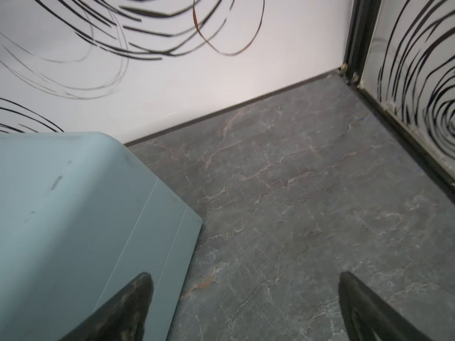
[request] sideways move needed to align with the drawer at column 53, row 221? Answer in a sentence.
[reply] The side offset from the fingertips to the drawer at column 53, row 221 works out to 108 millimetres to the left.
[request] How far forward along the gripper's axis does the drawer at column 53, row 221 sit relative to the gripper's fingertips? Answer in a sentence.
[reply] Counting only the direction the gripper points, the drawer at column 53, row 221 is ahead of the jaw tips by 19 millimetres.
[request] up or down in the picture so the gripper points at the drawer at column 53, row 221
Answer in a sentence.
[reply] Going by the hand-eye camera, the hand must shift toward the drawer at column 53, row 221 up.
